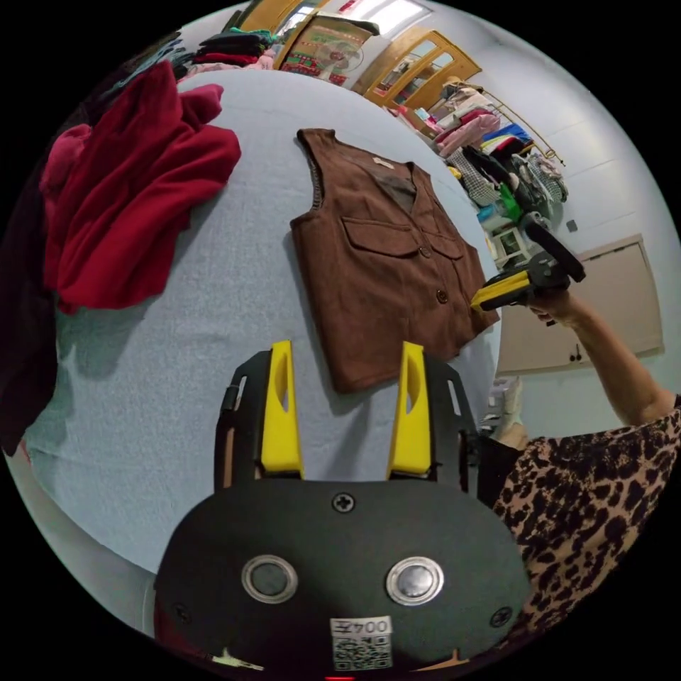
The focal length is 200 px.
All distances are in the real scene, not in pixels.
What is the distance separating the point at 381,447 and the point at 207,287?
10.26 inches

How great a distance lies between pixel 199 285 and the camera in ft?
0.517

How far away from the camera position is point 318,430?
194 millimetres

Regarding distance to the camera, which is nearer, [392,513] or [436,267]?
[392,513]

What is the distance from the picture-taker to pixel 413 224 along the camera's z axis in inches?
12.14

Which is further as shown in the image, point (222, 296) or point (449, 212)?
point (449, 212)

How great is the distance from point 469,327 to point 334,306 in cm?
29.1

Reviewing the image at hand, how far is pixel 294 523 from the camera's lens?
0.040 metres

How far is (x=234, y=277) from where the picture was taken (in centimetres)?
17.4

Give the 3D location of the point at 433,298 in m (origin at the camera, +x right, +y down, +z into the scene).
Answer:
(0.144, -0.078, 0.296)

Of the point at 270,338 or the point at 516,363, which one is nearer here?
the point at 270,338

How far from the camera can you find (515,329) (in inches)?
74.05

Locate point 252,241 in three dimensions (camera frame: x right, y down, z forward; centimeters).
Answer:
(-9.9, -11.4, 18.6)

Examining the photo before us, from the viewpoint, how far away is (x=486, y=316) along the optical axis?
1.260 feet

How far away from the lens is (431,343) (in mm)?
276

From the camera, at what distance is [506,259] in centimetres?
150.4

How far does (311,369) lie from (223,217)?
0.650 ft

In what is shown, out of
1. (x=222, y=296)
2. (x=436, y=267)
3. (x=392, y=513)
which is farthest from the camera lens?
(x=436, y=267)

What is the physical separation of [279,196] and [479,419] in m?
0.528

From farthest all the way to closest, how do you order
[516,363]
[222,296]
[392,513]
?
[516,363] > [222,296] > [392,513]

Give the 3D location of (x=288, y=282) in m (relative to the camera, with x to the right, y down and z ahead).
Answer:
(-0.058, -0.068, 0.200)

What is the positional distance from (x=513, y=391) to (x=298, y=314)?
1.846 metres

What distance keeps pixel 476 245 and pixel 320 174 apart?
47.1 cm
